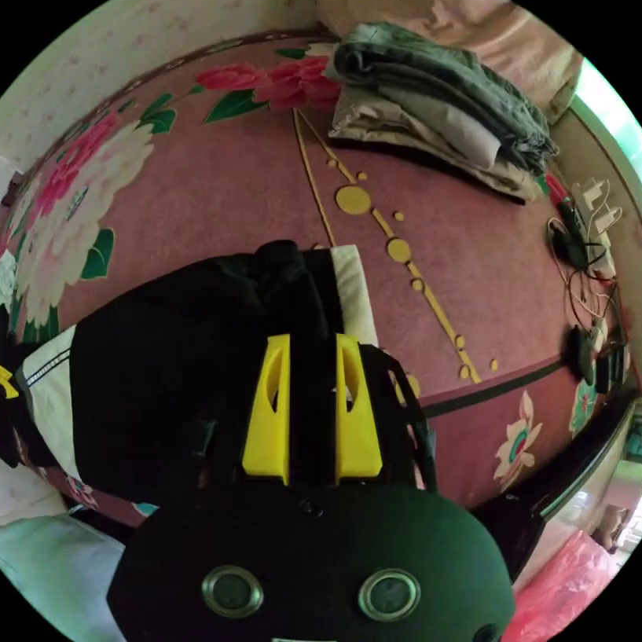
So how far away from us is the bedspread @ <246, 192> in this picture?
approximately 30.8cm
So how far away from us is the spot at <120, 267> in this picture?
approximately 27.9cm
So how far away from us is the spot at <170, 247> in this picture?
approximately 28.7cm
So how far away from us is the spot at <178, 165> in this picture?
approximately 32.5cm
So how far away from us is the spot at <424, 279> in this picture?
approximately 28.6cm
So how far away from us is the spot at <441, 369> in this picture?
approximately 26.6cm
